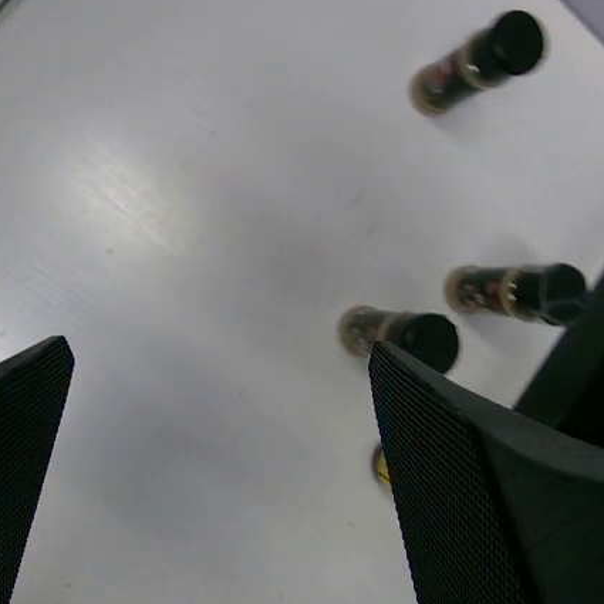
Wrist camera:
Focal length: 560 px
**Question:** Could you tell me the width of the dark bottle at (502,51)? Round it.
**Answer:** It measures about 4 cm.

**Question:** From this vantage point, how far off is the dark bottle at (502,51)? Round it.
**Answer:** 34 cm.

